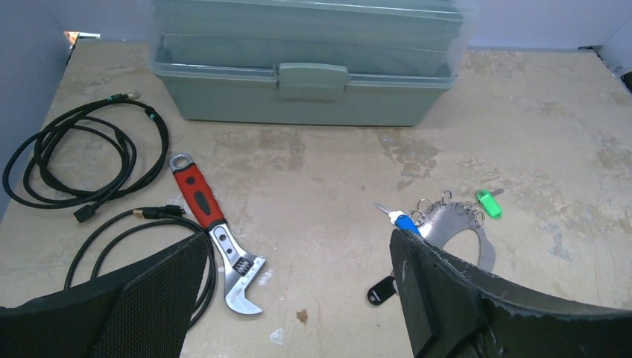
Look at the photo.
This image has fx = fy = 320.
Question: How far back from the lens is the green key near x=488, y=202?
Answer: 491 millimeters

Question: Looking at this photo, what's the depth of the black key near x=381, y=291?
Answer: 407 millimeters

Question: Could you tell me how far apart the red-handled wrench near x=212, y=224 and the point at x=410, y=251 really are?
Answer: 345 millimeters

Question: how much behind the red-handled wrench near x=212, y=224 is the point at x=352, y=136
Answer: 120 millimeters

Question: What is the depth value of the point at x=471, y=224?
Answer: 476 millimeters

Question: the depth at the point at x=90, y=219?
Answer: 418 millimeters

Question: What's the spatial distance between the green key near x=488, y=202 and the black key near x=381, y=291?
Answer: 226 millimeters

